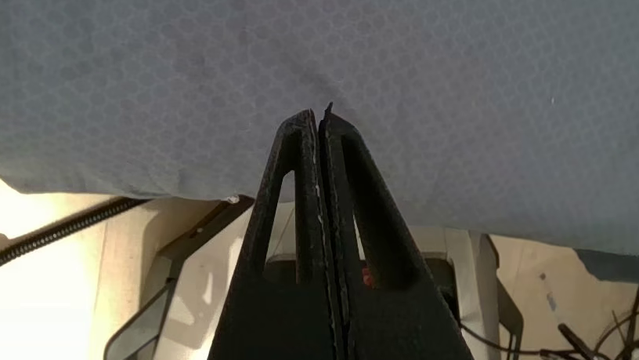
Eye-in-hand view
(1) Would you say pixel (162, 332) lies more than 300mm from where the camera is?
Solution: yes
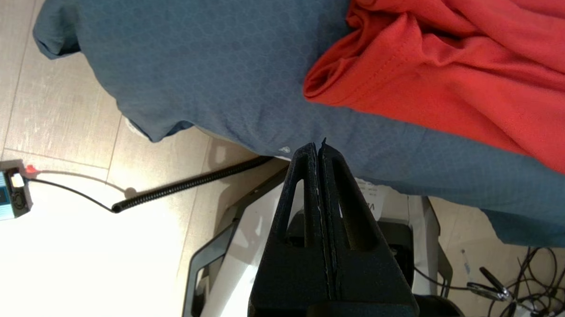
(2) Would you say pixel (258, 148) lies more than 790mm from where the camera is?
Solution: no
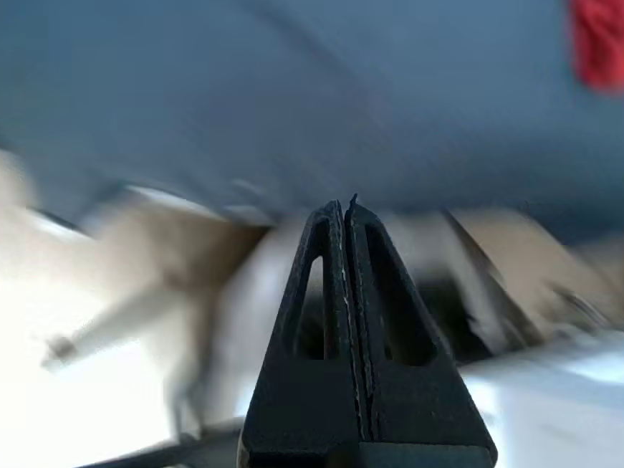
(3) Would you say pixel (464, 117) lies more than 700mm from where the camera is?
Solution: no
